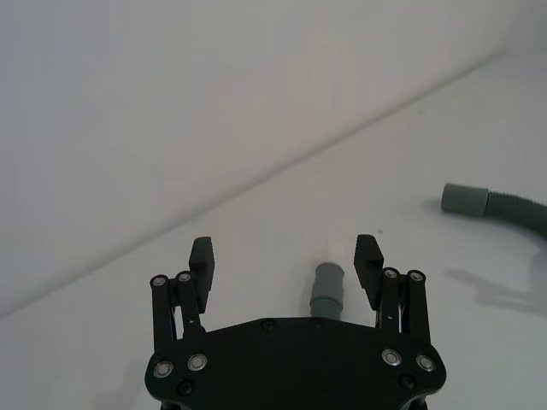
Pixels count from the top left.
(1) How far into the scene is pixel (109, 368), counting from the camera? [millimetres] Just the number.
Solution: 234
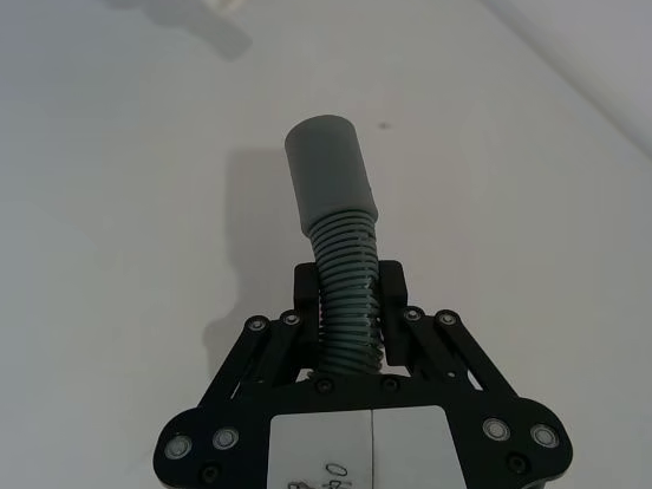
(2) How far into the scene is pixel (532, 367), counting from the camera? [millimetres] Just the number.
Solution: 210
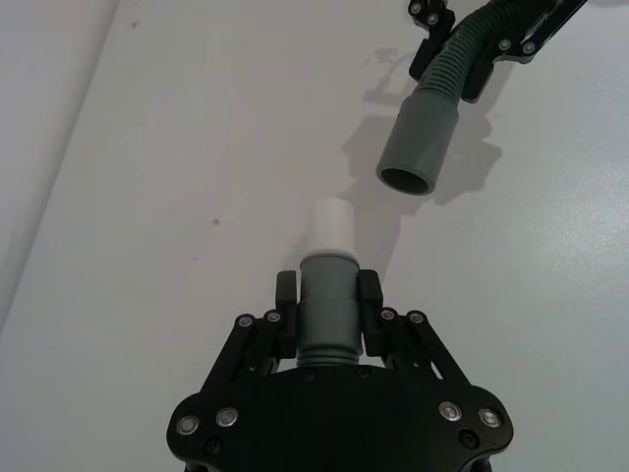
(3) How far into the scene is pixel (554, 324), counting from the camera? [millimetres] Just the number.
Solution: 190
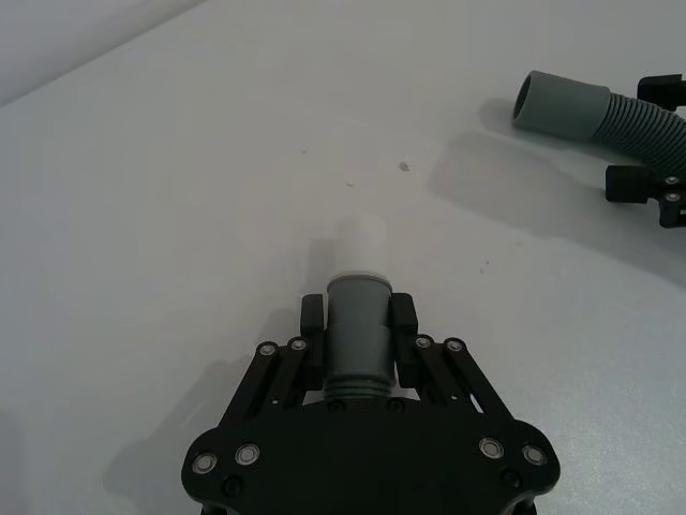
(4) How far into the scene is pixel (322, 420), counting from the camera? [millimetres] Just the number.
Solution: 111
